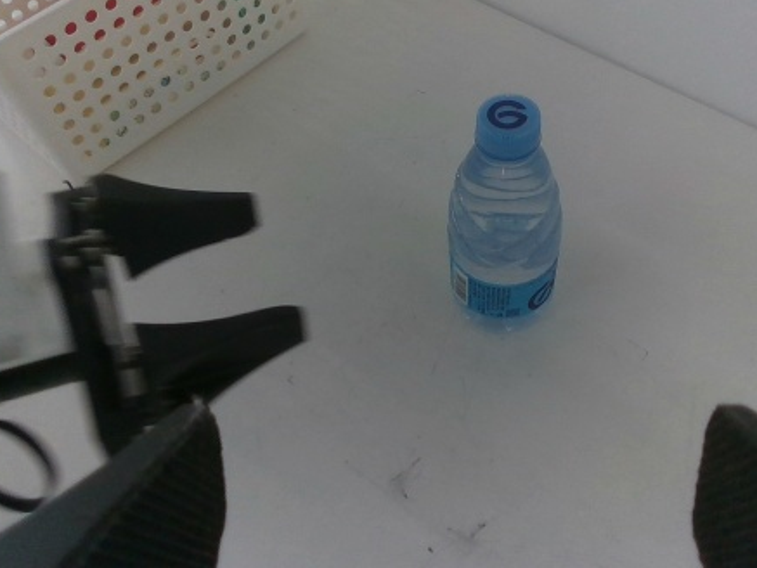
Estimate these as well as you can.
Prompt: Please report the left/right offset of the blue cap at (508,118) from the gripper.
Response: About 4.0 cm right, I think.

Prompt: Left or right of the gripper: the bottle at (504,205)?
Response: Right.

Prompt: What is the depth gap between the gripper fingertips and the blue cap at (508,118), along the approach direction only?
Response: About 30.1 cm, forward only.

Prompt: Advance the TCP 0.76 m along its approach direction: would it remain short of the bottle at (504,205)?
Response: no

